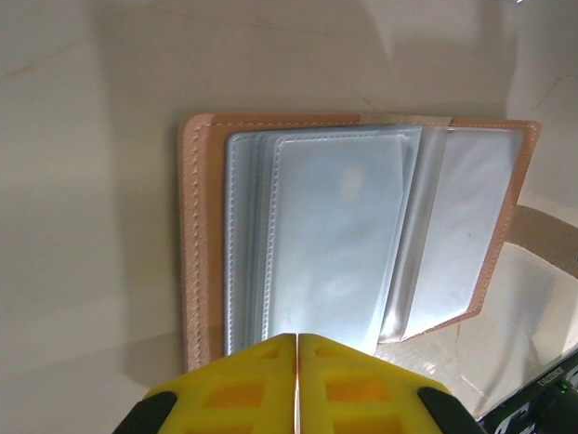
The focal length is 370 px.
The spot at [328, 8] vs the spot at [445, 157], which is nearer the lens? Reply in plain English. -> The spot at [328, 8], by the look of it.
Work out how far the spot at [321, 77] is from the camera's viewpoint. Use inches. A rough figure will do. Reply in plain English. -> 4in.
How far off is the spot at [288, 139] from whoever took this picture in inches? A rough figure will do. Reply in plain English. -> 4in or so.
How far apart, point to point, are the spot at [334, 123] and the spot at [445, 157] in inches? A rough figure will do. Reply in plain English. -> About 2in.
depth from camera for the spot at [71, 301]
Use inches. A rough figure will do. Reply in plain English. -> It's roughly 4in from the lens.
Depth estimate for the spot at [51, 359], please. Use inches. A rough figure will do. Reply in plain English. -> The spot at [51, 359] sits about 4in away.
